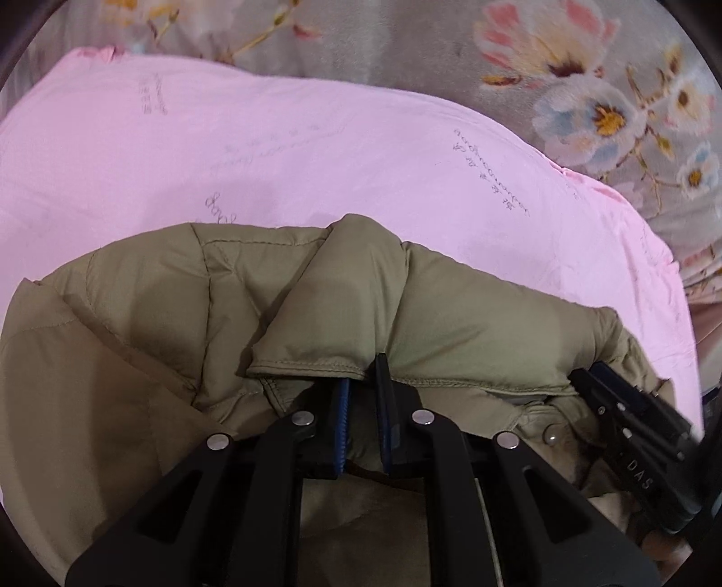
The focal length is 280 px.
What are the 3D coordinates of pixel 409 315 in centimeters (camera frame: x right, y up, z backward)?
(2.1, -0.9, -11.5)

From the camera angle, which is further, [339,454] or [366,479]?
[366,479]

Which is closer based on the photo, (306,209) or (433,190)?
(306,209)

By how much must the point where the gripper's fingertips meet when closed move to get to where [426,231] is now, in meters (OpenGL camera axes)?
(0.043, 0.075, -0.043)

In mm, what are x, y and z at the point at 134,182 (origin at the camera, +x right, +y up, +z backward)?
(-152, 75, -128)

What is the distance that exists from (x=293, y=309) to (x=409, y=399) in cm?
5.1

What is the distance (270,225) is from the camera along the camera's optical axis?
0.492ft

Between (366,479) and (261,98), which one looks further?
(261,98)

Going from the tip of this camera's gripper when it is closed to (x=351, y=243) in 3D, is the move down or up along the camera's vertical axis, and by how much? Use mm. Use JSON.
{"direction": "up", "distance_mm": 56}

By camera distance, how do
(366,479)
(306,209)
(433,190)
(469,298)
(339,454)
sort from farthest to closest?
1. (433,190)
2. (306,209)
3. (469,298)
4. (366,479)
5. (339,454)

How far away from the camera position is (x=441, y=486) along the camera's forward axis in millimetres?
49

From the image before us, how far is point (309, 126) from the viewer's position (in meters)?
0.20

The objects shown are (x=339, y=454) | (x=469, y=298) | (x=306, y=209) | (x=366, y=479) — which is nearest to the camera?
(x=339, y=454)

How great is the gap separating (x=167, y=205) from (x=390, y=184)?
0.15m

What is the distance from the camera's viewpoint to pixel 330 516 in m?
0.08

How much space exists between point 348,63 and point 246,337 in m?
0.34

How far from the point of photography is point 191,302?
0.10 metres

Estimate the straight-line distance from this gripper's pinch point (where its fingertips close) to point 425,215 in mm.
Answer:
110

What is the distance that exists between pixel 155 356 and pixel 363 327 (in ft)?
0.28

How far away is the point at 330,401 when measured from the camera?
0.09 m

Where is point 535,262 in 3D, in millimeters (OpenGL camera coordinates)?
(141, 25, -191)

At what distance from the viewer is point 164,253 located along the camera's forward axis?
0.329ft

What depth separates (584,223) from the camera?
0.26 meters

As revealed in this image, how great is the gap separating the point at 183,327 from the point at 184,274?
0.02m

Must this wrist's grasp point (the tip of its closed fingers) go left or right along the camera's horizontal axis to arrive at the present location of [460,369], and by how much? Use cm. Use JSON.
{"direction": "right", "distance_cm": 4.5}

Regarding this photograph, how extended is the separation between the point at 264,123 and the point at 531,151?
34.0 cm

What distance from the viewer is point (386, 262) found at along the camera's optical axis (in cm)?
11.7
